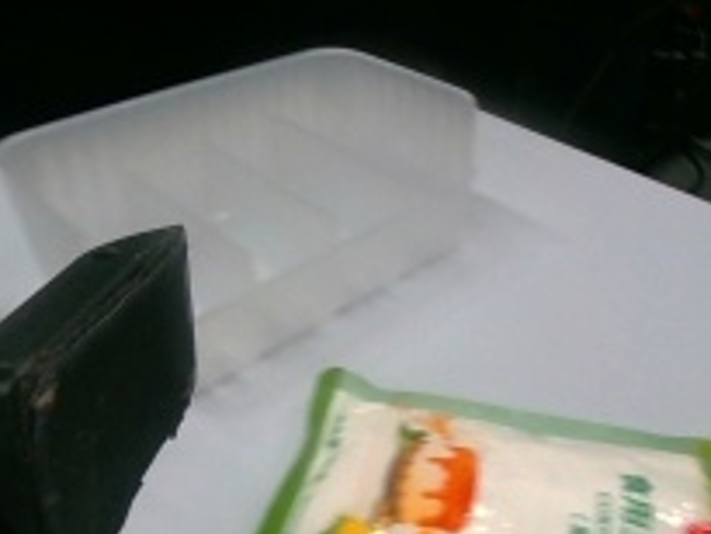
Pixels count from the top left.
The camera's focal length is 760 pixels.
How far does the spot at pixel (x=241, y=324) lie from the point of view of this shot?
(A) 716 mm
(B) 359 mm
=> (B)
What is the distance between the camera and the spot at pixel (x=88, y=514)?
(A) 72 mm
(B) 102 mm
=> (A)
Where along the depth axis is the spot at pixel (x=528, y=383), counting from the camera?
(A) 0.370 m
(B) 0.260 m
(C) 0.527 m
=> (A)
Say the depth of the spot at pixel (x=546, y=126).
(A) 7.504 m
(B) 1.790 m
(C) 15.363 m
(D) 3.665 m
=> (B)
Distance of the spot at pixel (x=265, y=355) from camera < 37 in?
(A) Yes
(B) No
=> (A)
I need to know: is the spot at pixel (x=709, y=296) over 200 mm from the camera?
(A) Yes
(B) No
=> (A)
